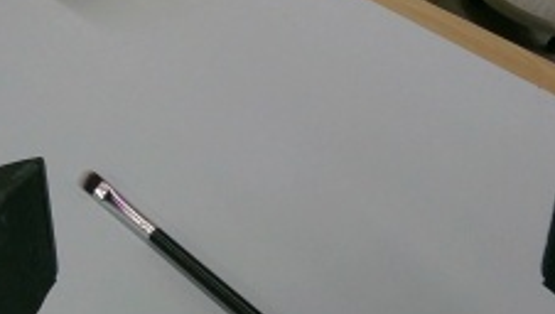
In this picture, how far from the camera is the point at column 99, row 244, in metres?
0.243 m.
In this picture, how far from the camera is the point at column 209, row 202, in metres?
0.274 m.
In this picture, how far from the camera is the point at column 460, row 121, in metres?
0.369 m.
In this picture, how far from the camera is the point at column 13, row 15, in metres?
0.360 m.
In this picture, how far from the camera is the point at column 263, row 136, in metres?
0.320 m.
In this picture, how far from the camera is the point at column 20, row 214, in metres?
0.079 m.
